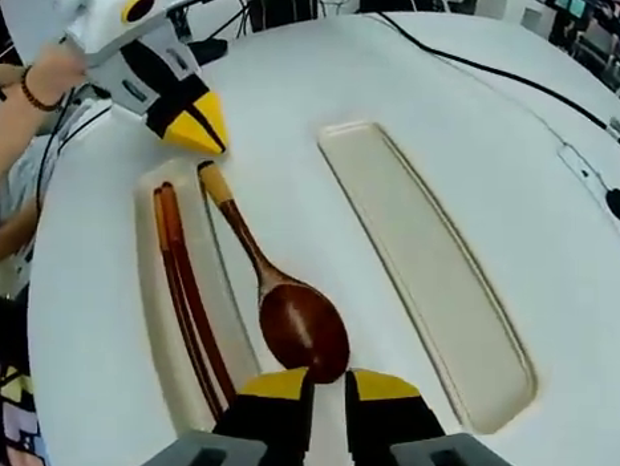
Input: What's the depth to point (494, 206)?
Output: approx. 17.4 cm
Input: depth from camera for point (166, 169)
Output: approx. 20.6 cm
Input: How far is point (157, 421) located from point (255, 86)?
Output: approx. 31.9 cm
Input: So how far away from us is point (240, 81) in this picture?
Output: approx. 29.2 cm
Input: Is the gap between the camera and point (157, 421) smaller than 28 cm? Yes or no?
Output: yes
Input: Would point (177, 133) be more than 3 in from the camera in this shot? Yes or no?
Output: yes
